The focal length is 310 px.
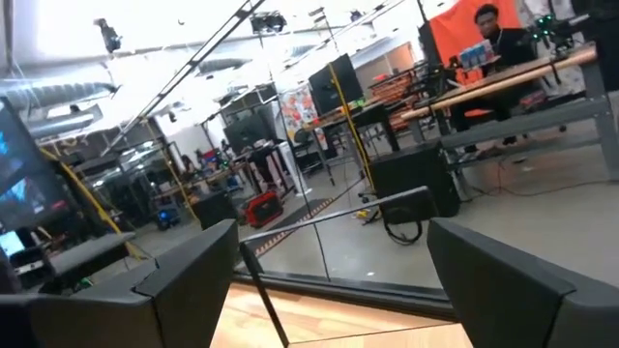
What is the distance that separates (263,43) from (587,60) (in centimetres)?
378.7

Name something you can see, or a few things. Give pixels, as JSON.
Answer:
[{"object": "person", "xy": [490, 36]}]

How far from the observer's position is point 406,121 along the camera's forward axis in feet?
8.354

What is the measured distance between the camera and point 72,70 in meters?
4.351

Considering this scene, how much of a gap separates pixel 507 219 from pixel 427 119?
0.953 metres

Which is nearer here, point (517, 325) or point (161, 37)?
point (517, 325)

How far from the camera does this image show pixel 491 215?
222.4cm

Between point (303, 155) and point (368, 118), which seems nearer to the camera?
point (368, 118)

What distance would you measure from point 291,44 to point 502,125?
334.2cm

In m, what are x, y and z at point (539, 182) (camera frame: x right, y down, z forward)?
(1.793, 0.046, 2.397)

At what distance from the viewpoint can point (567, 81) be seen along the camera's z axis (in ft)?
6.676

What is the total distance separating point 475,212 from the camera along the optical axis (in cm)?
236.1

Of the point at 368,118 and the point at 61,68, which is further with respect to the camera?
the point at 61,68

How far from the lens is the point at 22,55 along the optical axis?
3801mm

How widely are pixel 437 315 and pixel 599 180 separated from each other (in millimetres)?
2545

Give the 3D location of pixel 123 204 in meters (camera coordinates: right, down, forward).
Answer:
(-2.930, 0.449, 4.953)

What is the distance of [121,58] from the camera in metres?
4.611

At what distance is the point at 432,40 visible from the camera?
3.039 metres
